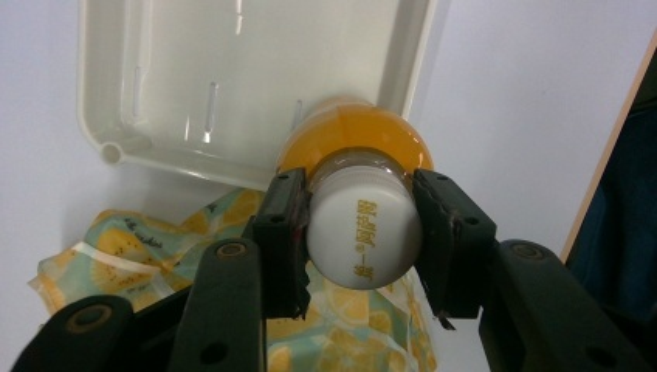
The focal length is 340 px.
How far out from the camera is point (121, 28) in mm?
225

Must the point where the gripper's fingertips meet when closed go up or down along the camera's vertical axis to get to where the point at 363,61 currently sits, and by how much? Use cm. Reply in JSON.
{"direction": "up", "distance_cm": 9.5}

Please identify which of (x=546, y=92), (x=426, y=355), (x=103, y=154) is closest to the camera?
(x=103, y=154)

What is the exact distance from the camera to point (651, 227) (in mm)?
309

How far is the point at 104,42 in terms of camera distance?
0.705ft

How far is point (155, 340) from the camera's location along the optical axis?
6.5cm

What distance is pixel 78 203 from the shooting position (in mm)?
268

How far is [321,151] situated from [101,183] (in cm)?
22.6

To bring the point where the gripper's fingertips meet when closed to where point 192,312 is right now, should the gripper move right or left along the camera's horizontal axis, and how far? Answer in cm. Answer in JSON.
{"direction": "left", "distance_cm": 3.2}

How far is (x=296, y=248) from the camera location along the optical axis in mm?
81

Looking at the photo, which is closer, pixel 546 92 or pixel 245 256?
pixel 245 256

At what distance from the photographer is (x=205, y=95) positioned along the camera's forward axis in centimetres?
24.2

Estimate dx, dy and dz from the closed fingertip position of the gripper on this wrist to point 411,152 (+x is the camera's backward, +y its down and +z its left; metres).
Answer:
(-0.013, -0.020, -0.021)

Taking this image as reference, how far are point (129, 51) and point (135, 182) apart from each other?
96 millimetres

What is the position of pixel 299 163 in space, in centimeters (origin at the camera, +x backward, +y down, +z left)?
(-12.9, -0.9, 1.1)

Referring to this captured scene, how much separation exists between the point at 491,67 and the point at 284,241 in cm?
22.5

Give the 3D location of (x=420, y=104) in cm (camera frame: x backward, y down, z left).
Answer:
(-24.4, -5.9, -6.7)

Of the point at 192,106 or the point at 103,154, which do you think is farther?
the point at 192,106

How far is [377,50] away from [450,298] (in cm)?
19.6

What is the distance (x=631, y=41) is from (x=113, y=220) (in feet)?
1.210

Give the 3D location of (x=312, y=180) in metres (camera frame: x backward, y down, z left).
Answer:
(-0.117, -0.002, 0.006)

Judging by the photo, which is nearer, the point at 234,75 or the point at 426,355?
the point at 234,75

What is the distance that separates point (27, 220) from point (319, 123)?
28.4cm

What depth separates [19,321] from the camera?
29.7 centimetres

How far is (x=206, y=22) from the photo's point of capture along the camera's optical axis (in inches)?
9.06

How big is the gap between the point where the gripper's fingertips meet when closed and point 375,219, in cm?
2.7

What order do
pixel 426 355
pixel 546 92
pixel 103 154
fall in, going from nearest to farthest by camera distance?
1. pixel 103 154
2. pixel 546 92
3. pixel 426 355
